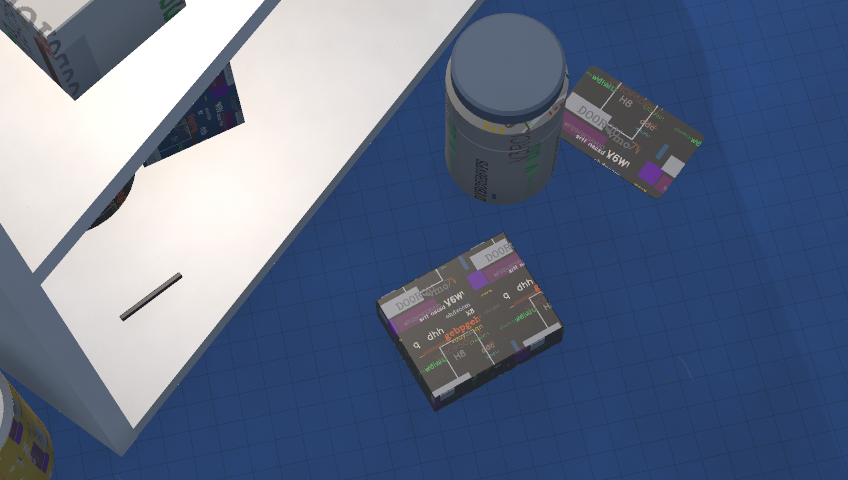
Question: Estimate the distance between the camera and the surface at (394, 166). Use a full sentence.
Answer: In this image, the depth of the surface at (394, 166) is roughly 1.063 meters.

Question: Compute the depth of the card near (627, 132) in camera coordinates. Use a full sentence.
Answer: The z-distance from the camera to the card near (627, 132) is 1.069 meters.

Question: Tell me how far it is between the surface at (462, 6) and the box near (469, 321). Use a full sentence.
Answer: The estimated distance from the box near (469, 321) to the surface at (462, 6) is 0.216 meters.

